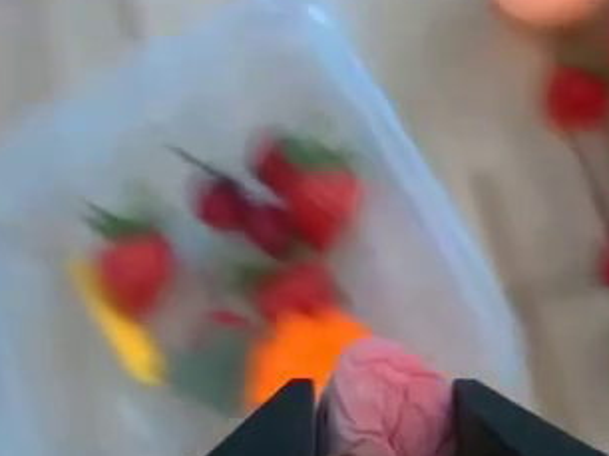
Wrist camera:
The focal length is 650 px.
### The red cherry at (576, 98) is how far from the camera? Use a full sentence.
Relative to the camera, the red cherry at (576, 98) sits at a depth of 249mm.

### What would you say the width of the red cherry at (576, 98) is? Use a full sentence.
The red cherry at (576, 98) is roughly 23mm across.

